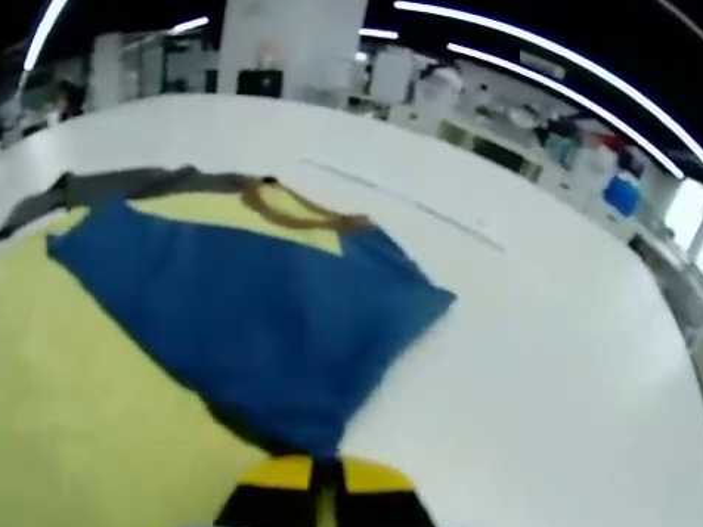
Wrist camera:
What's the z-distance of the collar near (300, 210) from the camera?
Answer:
11.0 inches
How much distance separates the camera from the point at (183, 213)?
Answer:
9.8 inches
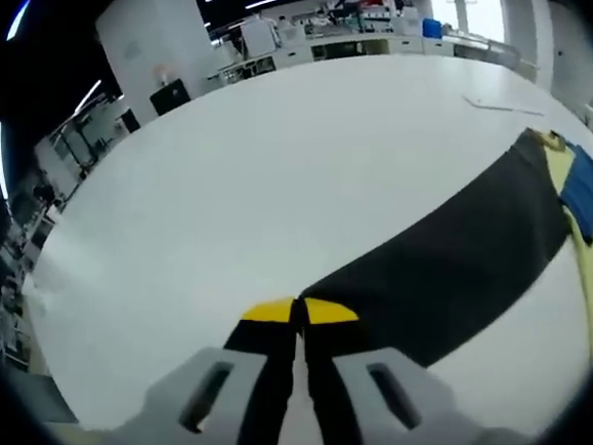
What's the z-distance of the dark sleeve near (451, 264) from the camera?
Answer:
5.3 inches
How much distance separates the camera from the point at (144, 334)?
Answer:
6.2 inches
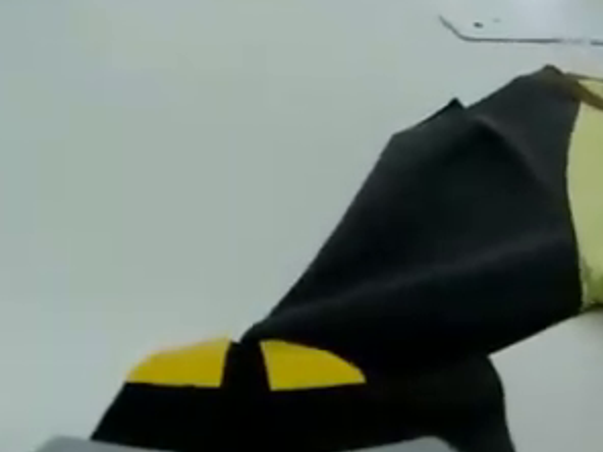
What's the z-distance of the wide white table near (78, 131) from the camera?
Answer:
9.7 inches
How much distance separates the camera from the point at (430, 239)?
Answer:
7.3 inches
